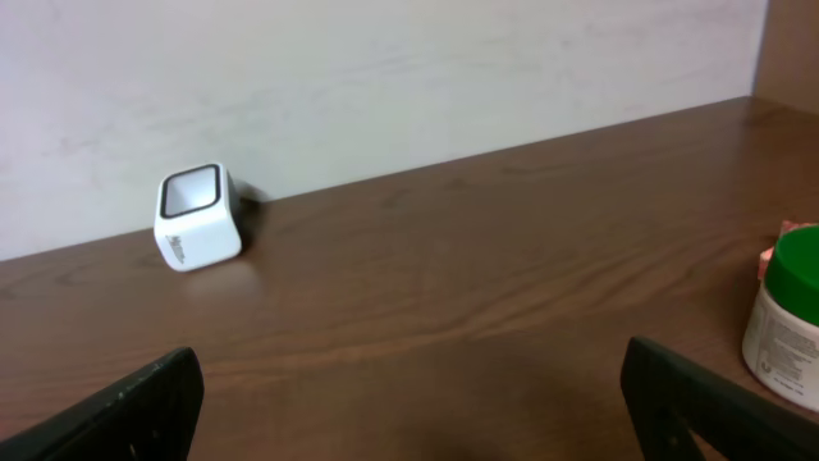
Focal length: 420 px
**What distance along the pointing axis separates the jaws from the green cap?**
0.114m

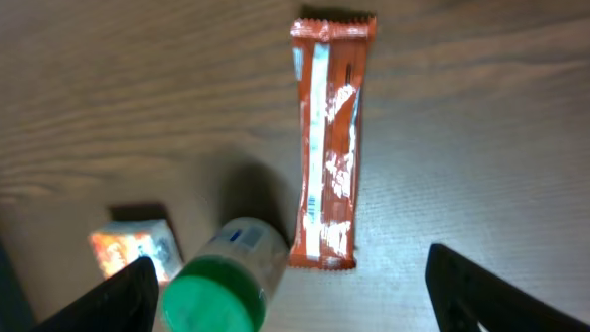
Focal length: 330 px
**What distance along the pointing axis separates the jaws from the packet at (x=331, y=43)?**
0.146m

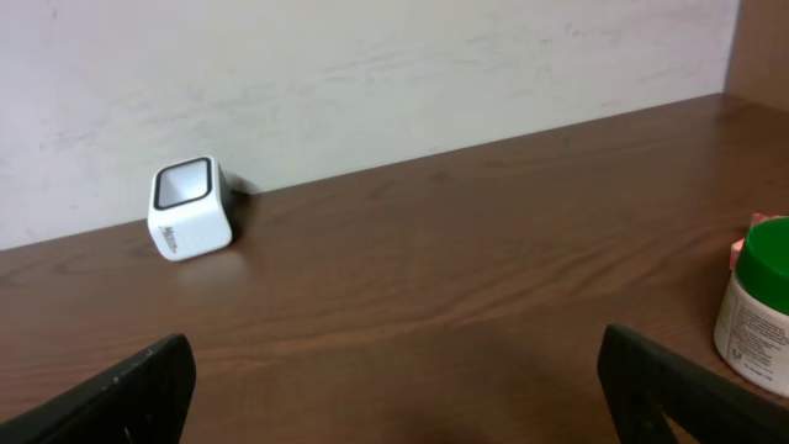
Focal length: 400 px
**What distance along the pointing axis separates the jaws from the green cap?**
0.114m

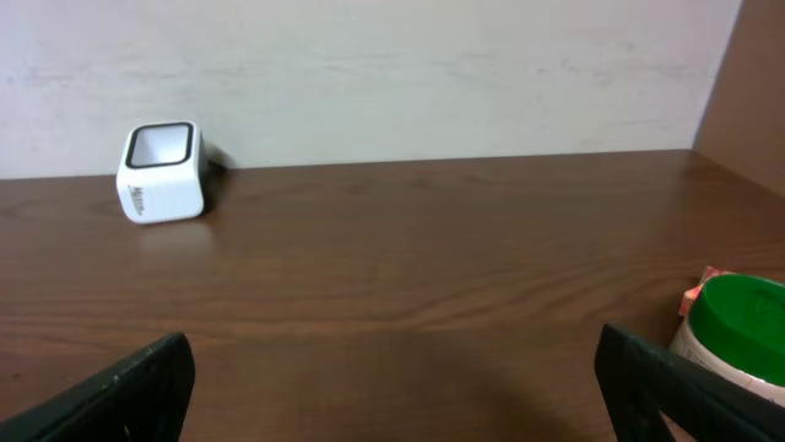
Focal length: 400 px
**What distance along the pointing axis separates the jaws from the green cap?**
0.113m

